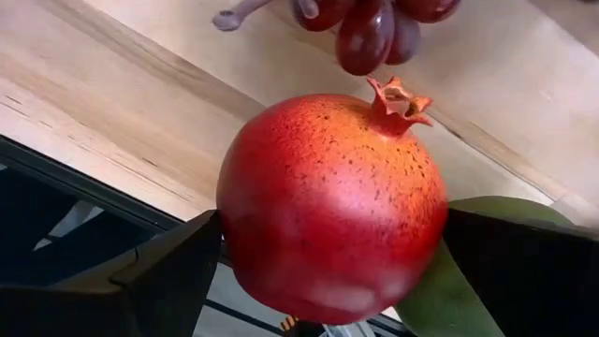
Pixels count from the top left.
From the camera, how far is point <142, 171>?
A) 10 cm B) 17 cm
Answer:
B) 17 cm
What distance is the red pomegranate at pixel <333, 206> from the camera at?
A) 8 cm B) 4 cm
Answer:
A) 8 cm
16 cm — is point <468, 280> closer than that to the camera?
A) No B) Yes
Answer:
B) Yes
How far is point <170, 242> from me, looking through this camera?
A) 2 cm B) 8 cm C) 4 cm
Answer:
B) 8 cm
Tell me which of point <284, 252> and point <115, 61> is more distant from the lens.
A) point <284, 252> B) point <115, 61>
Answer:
B) point <115, 61>
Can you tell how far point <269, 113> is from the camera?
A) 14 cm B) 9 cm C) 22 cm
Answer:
B) 9 cm
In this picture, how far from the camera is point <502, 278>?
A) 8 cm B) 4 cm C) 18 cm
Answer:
A) 8 cm
